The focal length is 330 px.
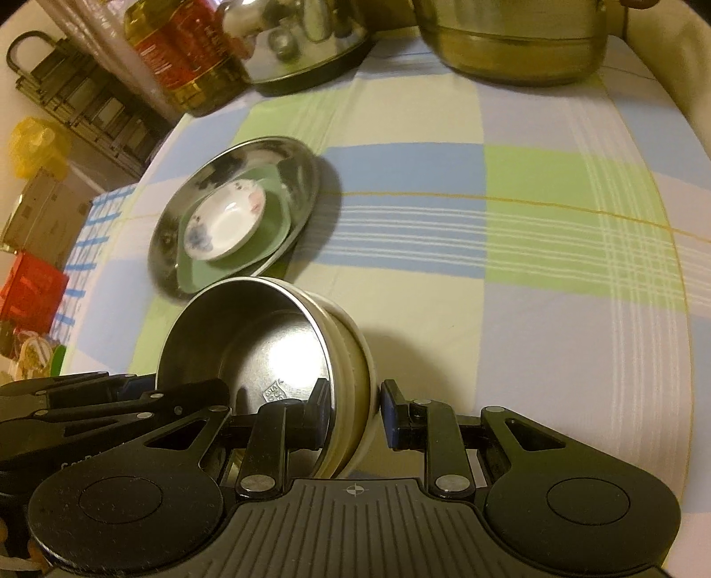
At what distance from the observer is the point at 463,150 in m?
0.279

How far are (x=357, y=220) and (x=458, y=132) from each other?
5.62 inches

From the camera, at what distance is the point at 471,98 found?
30.7cm

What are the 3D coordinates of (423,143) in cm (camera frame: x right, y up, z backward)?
(7.0, 16.4, -29.9)

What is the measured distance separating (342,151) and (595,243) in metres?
0.264

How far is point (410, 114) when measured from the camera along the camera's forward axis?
1.063ft

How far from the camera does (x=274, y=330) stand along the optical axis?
0.168 metres

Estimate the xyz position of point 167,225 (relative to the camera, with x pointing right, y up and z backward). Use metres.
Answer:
(-0.223, 0.099, -0.346)

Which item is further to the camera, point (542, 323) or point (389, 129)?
point (389, 129)

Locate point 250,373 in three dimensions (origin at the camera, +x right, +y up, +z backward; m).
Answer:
(-0.055, -0.035, -0.170)

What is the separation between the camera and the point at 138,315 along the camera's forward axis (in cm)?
34.4

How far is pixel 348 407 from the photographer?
11.6cm

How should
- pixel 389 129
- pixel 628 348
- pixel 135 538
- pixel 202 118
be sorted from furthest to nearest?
pixel 202 118
pixel 389 129
pixel 628 348
pixel 135 538

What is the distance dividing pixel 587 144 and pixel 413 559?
35.7 centimetres

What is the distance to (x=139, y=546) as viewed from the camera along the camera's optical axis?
0.034 meters

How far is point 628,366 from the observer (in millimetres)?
166

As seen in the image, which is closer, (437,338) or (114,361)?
(437,338)

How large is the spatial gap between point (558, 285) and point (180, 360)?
0.245m

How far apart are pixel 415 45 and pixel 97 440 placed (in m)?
0.582

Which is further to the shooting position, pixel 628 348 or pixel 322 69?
pixel 322 69

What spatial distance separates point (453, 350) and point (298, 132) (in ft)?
1.090

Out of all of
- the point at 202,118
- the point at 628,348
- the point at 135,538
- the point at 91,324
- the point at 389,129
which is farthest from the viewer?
the point at 202,118

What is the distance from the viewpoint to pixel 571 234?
21.5cm
